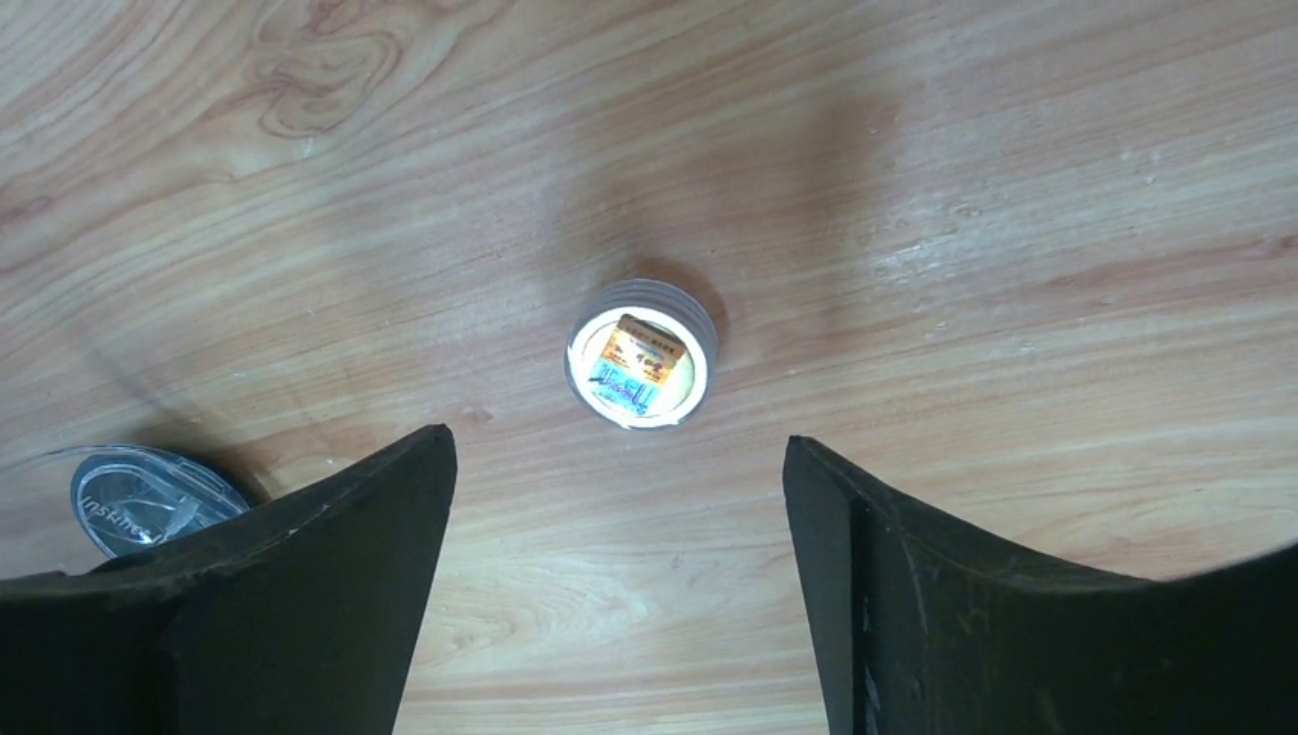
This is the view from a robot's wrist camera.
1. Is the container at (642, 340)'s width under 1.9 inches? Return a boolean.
true
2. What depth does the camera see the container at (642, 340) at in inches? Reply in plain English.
From the look of it, the container at (642, 340) is 6.5 inches from the camera.
